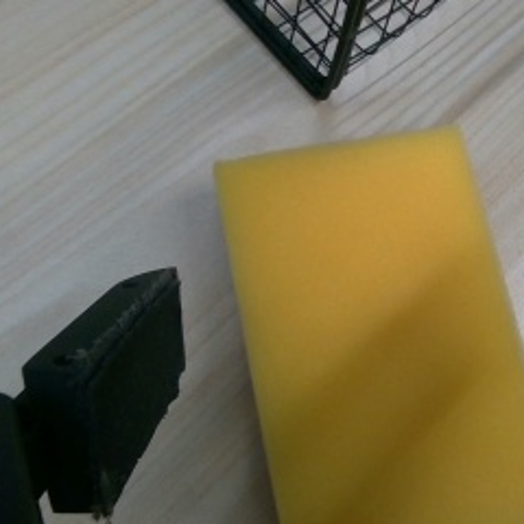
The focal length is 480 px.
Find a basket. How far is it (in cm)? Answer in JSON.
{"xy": [322, 36], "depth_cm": 16.4}
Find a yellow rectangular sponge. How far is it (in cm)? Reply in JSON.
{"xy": [407, 437], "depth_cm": 11.5}
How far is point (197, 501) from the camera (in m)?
0.134
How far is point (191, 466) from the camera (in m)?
0.135
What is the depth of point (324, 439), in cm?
11.3
